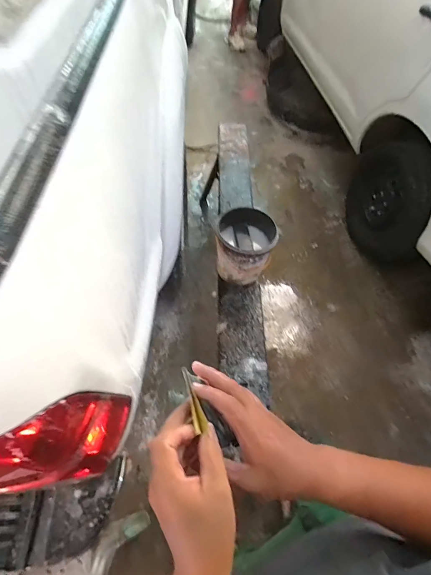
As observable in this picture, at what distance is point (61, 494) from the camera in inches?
24.68

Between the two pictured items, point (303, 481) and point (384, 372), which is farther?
point (384, 372)

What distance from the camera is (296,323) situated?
1.827 m

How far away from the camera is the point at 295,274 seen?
79.64 inches

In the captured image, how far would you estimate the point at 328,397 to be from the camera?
1493 millimetres

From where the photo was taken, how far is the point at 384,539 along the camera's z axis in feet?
1.218

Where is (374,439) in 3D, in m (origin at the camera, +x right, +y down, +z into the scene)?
(0.666, 0.635, 1.394)

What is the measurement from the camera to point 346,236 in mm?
2048

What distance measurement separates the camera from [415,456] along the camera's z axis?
1400 mm

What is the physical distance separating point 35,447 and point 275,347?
4.709ft

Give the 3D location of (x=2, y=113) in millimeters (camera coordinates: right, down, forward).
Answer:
(-178, -146, 266)

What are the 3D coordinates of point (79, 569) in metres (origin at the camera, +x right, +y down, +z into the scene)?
(-0.347, 0.717, 0.834)

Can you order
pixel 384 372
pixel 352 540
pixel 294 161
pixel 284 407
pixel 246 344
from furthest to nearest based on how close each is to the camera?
pixel 294 161, pixel 384 372, pixel 284 407, pixel 246 344, pixel 352 540

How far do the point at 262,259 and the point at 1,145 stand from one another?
1036 mm

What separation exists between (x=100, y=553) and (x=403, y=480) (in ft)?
2.890

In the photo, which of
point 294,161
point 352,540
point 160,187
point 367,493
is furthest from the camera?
point 294,161

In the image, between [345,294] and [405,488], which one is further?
[345,294]

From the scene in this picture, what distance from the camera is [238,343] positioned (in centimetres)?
121.1

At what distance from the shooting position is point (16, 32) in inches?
11.39

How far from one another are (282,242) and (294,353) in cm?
72.2

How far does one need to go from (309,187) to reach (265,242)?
1.372 metres

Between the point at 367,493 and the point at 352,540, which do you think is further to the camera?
the point at 352,540

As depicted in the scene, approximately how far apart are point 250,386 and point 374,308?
1143 mm
